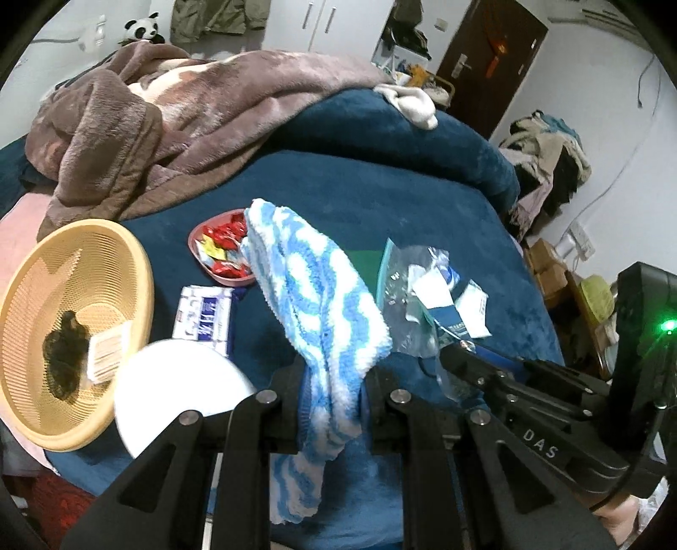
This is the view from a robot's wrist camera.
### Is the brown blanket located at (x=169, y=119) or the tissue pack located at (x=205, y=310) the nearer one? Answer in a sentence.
Of the brown blanket located at (x=169, y=119) and the tissue pack located at (x=205, y=310), the shallower in depth is the tissue pack.

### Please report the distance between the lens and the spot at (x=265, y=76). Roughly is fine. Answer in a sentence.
The camera sees the spot at (x=265, y=76) at a depth of 437mm.

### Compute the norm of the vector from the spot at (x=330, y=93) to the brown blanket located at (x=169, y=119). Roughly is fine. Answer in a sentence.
The segment joining the spot at (x=330, y=93) and the brown blanket located at (x=169, y=119) has a length of 412mm.

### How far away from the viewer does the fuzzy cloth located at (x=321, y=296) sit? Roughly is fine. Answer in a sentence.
Seen from the camera, the fuzzy cloth located at (x=321, y=296) lies at a depth of 102mm.

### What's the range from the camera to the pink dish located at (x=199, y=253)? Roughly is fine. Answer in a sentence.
Measured from the camera, the pink dish located at (x=199, y=253) is 316mm away.

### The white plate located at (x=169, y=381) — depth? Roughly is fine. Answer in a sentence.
Seen from the camera, the white plate located at (x=169, y=381) lies at a depth of 124mm.

